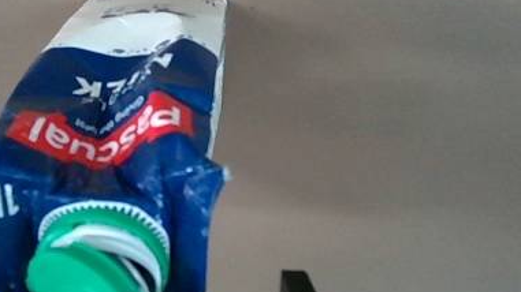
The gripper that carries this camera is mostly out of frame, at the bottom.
Prompt: What is the two-direction offset between the gripper axis and the milk @ (114, 163) (inches)? Leave out the unit. Count right and down as positive.
Response: -0.3, -1.9

